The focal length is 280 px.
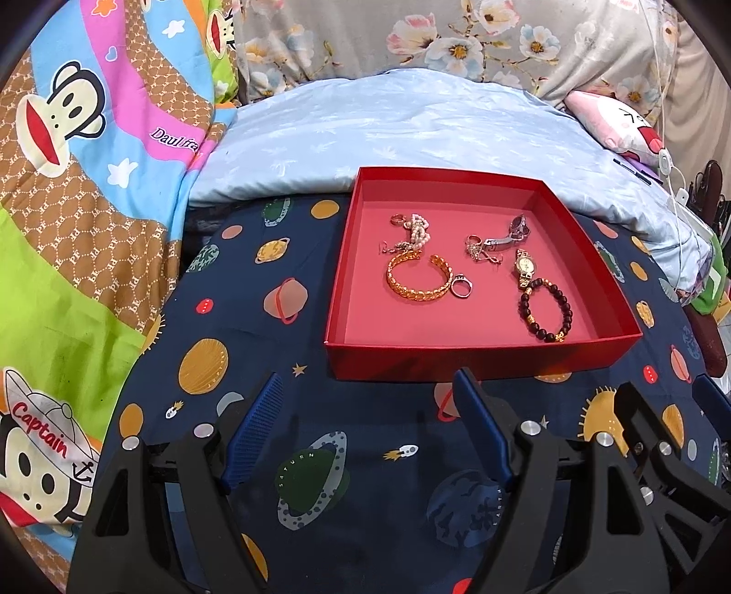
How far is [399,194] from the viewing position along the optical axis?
328 millimetres

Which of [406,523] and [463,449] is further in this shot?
[463,449]

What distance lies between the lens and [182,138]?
0.381 metres

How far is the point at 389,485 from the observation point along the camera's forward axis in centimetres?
14.3

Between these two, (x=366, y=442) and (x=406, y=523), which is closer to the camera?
(x=406, y=523)

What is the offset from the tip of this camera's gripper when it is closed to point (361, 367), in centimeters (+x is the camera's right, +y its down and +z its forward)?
(-0.2, 0.9, 4.0)

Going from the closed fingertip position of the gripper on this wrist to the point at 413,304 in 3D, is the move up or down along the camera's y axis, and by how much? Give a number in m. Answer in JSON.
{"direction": "up", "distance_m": 0.029}

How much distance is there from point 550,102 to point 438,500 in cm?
123.8

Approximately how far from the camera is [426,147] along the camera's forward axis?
1.230 feet

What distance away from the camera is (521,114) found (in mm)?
615

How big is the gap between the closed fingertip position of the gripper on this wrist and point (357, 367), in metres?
0.043

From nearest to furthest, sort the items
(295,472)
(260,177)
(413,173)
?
(295,472) < (413,173) < (260,177)

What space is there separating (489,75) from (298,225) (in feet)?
3.314

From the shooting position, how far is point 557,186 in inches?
12.33

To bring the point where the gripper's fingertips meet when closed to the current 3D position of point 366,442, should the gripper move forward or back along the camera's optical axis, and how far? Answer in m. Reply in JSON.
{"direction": "forward", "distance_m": 0.032}

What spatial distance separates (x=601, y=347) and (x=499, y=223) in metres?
0.200

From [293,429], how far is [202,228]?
412 millimetres

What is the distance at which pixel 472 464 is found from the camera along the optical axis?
0.147 m

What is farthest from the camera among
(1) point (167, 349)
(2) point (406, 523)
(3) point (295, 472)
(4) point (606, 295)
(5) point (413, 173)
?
(5) point (413, 173)

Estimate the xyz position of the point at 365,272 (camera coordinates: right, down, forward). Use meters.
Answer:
(0.000, -0.022, 0.258)

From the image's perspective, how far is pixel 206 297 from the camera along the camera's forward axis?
25.4 centimetres

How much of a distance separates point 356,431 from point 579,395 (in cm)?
17.3

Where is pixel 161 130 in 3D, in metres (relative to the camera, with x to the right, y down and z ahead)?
(-0.388, -0.315, 0.357)

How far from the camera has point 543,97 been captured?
709 millimetres

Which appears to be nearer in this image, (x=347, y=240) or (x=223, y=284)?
(x=347, y=240)

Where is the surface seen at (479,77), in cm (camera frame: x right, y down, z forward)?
(42.9, -82.3, 74.9)

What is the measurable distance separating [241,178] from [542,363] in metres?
0.403
